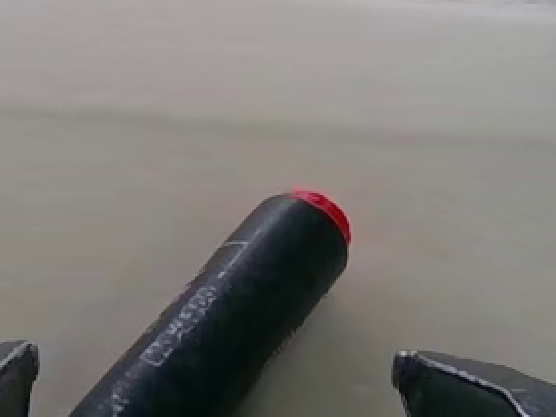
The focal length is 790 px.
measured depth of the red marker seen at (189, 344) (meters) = 0.12
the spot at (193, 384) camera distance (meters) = 0.11
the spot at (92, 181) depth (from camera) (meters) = 0.14
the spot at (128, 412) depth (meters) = 0.11
